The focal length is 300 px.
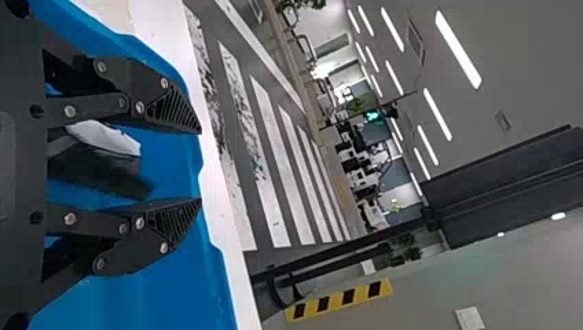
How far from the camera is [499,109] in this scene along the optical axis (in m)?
3.704

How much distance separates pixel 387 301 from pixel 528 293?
2.659 feet

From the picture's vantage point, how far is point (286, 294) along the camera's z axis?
227.5 centimetres

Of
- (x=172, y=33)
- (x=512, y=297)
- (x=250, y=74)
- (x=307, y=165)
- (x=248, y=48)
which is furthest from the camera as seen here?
(x=307, y=165)

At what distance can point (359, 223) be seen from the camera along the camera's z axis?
7097mm

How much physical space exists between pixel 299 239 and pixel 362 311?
122.0 cm

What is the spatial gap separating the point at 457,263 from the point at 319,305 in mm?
965

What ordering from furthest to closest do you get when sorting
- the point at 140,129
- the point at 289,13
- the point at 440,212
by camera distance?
the point at 289,13 > the point at 440,212 > the point at 140,129

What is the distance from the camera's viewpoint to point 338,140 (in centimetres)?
704.9

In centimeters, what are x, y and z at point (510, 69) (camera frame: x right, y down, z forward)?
(227.4, -100.0, 313.5)

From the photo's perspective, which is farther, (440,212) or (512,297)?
(512,297)

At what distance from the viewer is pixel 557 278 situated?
5.600ft

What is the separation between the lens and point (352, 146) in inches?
346.22

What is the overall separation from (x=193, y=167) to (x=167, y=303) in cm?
12.7

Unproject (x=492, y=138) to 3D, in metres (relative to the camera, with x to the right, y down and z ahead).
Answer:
(2.799, -0.363, 4.215)

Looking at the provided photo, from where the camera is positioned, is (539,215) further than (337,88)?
No

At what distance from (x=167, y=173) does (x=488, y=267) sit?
2118mm

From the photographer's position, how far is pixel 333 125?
710.4 cm

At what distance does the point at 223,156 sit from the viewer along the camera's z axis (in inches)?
89.23

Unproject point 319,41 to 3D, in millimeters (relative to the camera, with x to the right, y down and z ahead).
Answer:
(608, -3147, 7694)

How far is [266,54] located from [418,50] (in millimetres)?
2860

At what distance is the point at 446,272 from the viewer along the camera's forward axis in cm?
190.1

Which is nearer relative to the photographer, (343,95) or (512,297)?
(512,297)
